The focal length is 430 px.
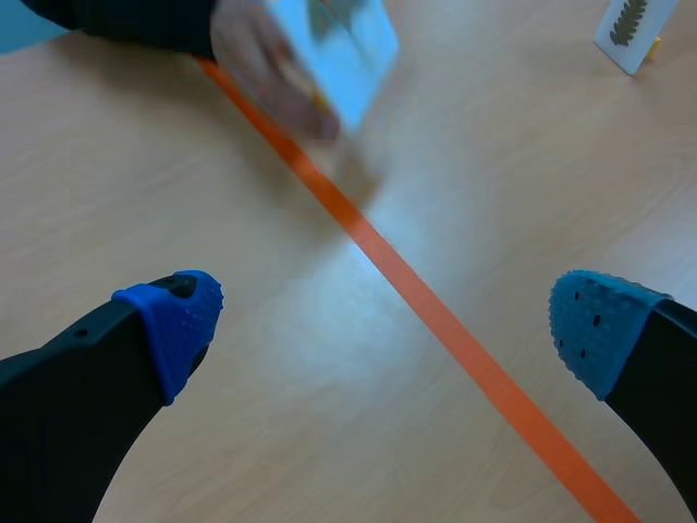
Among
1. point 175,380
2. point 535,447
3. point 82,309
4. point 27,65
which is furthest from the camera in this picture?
point 27,65

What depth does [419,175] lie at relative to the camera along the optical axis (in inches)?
13.35

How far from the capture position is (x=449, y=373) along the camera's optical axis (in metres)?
0.264

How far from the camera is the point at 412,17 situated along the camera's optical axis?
441 mm

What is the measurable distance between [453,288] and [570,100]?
0.220m

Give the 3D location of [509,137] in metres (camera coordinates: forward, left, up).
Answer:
(0.356, -0.131, 0.110)

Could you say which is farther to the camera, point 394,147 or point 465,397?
point 394,147

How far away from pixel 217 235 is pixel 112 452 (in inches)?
9.99

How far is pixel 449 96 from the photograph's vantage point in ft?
1.254

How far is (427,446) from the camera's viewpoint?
0.803 feet

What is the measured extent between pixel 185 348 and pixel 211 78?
1.244ft

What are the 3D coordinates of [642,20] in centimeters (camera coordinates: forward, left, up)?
(36.1, -24.6, 21.3)

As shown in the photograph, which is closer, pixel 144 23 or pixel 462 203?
pixel 462 203

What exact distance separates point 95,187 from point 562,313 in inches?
14.33

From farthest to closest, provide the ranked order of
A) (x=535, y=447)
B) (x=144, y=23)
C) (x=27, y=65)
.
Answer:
(x=27, y=65) > (x=144, y=23) > (x=535, y=447)

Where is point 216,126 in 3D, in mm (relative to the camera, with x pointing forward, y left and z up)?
(374, 119, 125)

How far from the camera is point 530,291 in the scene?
28.8 cm

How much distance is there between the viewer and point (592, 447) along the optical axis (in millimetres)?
241

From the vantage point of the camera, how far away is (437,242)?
0.309 m

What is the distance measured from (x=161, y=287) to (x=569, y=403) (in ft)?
0.805

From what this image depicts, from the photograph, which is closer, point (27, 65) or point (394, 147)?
point (394, 147)

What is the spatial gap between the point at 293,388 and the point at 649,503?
20.5 cm

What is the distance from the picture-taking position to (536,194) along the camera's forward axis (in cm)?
32.7
